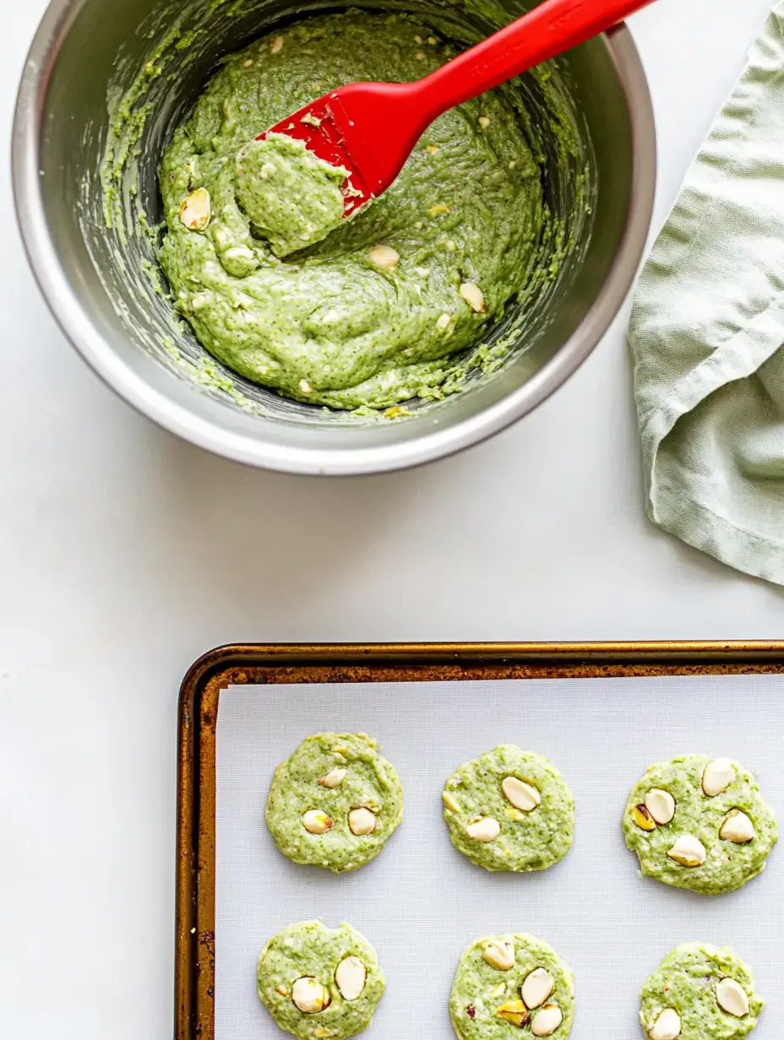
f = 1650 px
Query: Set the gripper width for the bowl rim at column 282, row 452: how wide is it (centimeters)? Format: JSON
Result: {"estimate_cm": 19.1}
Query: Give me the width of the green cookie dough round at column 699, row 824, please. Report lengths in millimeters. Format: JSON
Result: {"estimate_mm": 52}
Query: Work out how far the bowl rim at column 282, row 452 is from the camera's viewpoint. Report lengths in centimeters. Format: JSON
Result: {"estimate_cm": 54.5}
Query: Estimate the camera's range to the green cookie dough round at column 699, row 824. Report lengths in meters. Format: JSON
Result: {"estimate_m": 0.636}
